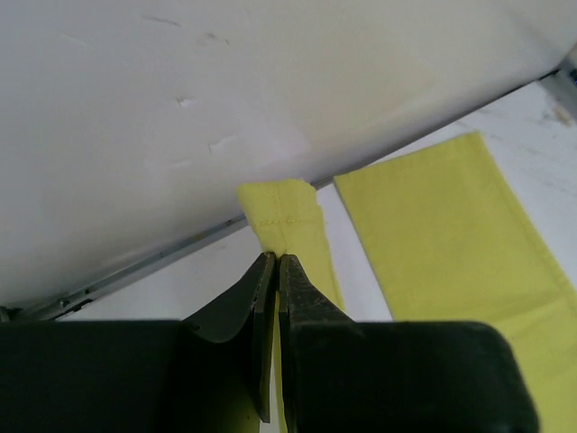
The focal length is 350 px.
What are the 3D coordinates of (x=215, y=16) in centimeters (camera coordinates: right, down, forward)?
(-4.0, -11.0, 18.7)

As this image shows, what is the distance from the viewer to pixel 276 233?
0.14m

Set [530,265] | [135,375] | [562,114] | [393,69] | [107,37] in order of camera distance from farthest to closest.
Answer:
[562,114] > [530,265] > [393,69] > [107,37] > [135,375]

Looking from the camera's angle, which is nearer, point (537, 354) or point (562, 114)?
point (537, 354)

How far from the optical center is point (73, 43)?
16.6cm

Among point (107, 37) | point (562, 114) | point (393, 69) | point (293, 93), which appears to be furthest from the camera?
point (562, 114)

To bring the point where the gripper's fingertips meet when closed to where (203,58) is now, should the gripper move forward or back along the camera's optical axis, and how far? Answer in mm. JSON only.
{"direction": "forward", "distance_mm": 58}

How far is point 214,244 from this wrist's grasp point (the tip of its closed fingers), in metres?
0.25

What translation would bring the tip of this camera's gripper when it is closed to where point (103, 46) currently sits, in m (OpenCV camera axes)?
(-0.088, -0.103, 0.024)

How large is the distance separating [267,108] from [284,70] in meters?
0.04

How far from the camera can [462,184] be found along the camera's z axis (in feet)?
1.31

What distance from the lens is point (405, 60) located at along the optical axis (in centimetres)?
30.1

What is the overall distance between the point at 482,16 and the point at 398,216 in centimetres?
19.6

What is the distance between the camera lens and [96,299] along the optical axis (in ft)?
1.22

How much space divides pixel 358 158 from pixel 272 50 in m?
0.24

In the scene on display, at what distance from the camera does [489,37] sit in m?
0.33

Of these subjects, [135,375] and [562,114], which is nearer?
[135,375]

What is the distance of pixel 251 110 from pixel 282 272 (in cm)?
18.4

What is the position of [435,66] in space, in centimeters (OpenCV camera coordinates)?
(13.6, -14.7, 33.0)

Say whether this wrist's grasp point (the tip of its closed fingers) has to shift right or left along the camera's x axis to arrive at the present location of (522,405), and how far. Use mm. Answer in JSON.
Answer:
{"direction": "right", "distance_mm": 25}

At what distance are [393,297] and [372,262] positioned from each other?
40 mm

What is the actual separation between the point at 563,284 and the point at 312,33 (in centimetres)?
35.2

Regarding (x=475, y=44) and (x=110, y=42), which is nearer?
(x=110, y=42)

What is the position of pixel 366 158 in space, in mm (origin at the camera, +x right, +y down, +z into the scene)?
(95, -79, 442)

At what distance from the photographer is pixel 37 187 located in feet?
0.78

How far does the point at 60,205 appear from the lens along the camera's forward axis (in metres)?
0.27

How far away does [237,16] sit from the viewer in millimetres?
193
